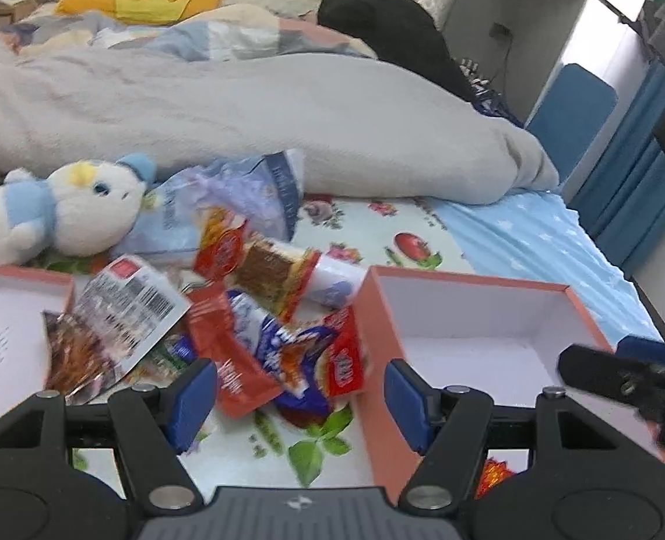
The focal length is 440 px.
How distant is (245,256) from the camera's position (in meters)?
0.51

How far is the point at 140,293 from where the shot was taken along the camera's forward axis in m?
0.42

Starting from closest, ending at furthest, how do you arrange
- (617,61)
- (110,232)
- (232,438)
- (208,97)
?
(232,438)
(110,232)
(208,97)
(617,61)

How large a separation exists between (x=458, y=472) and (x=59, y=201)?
1.633ft

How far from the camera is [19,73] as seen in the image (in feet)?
1.77

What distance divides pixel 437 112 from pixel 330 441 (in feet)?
2.62

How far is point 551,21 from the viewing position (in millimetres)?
1673

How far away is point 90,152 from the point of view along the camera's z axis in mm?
536

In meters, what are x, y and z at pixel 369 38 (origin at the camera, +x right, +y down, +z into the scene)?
(0.120, -0.688, 1.167)

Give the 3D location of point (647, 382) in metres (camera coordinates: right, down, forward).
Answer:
(0.123, 0.043, 0.132)

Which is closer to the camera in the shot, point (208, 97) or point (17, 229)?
point (17, 229)

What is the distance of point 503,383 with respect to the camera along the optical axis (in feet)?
1.83

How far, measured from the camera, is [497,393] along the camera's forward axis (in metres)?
0.54

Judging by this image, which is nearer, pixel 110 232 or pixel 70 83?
pixel 110 232

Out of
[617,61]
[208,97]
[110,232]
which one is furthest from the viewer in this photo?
[617,61]

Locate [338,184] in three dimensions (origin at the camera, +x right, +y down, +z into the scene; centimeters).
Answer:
(1.2, -14.5, 73.5)

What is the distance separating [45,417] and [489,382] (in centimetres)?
56.4

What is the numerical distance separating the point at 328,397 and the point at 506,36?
2224 mm

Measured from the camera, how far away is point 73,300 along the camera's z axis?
16.43 inches

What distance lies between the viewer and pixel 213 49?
2.980 feet

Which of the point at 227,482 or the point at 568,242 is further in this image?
the point at 568,242

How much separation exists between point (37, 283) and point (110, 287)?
3.99 inches

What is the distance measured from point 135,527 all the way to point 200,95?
788 mm
